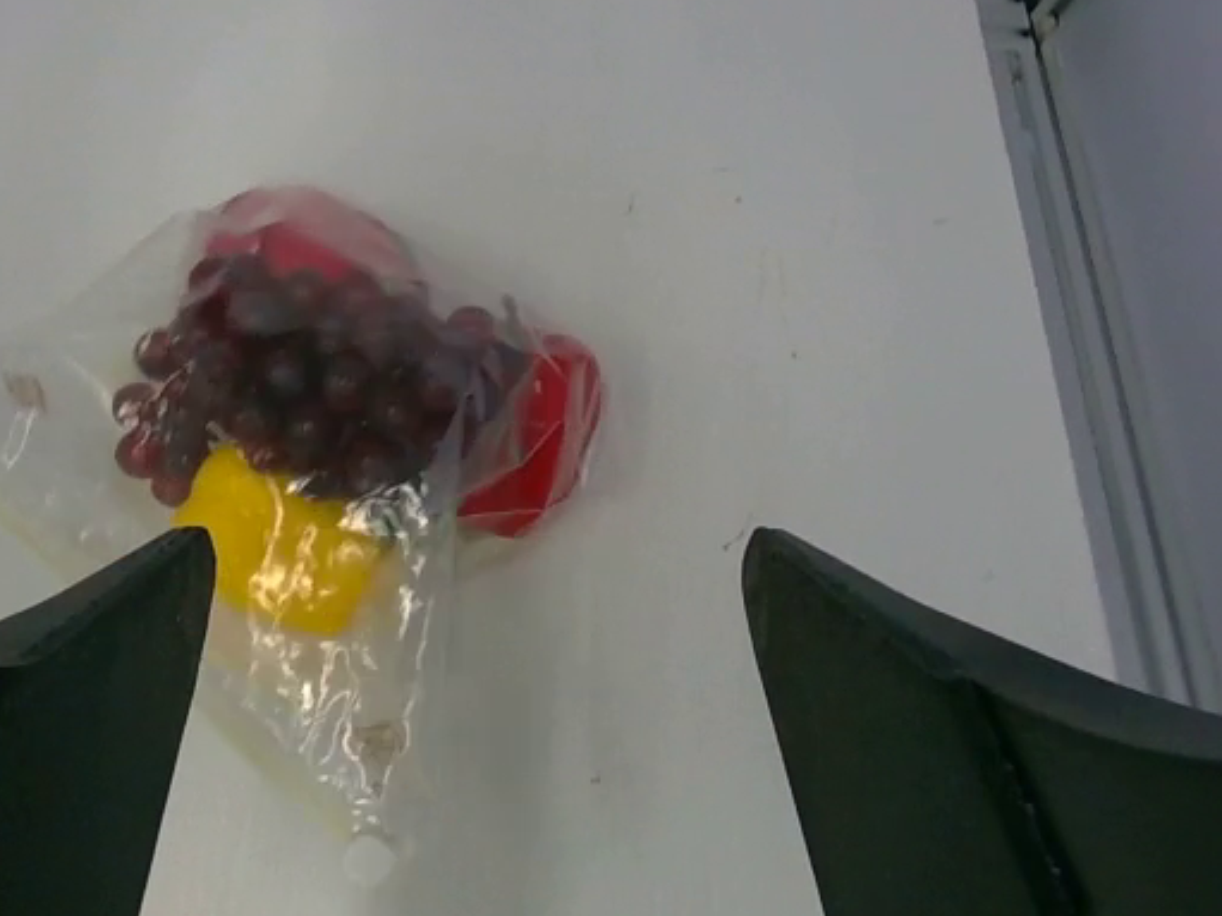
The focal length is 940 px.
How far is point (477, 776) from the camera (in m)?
0.397
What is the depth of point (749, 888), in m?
0.384
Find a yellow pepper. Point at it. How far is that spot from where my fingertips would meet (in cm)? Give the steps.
Where the fingertips would meet: pixel (474, 553), depth ≈ 14.9 cm
Yellow pepper: pixel (292, 570), depth ≈ 35.3 cm
Ahead = object depth − fingertip depth = 35.3 − 14.9 = 20.4 cm
Right of the fingertips ≈ -7.1 cm
Down from the fingertips ≈ 3.3 cm
Straight-line distance = √(ahead² + right² + down²) = √(20.4² + (-7.1)² + 3.3²) = 21.9 cm
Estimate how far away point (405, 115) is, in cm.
52.7
